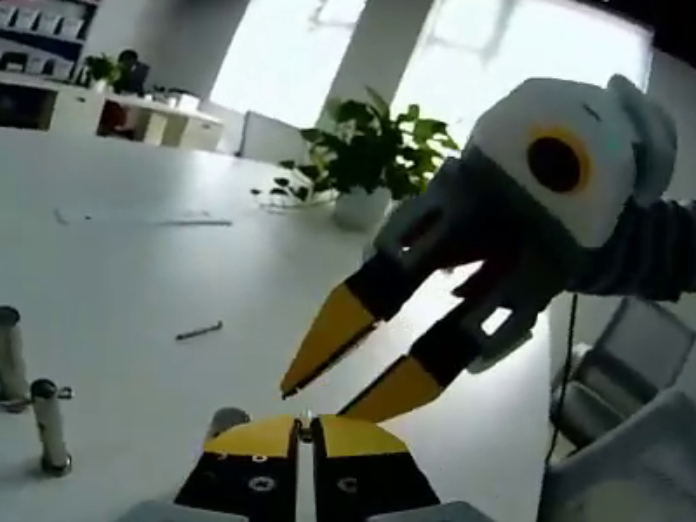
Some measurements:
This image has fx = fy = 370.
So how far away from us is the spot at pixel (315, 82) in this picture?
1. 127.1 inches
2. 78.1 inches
1. 127.1 inches
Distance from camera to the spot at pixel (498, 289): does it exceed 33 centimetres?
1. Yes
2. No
2. No
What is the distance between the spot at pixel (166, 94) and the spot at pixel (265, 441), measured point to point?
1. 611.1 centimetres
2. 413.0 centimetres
2. 413.0 centimetres
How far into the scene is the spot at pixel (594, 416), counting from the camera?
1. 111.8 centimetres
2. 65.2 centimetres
1. 111.8 centimetres
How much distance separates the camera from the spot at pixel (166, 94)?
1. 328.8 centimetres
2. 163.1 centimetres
1. 328.8 centimetres
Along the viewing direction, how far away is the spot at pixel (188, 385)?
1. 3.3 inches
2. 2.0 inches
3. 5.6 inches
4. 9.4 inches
4. 9.4 inches
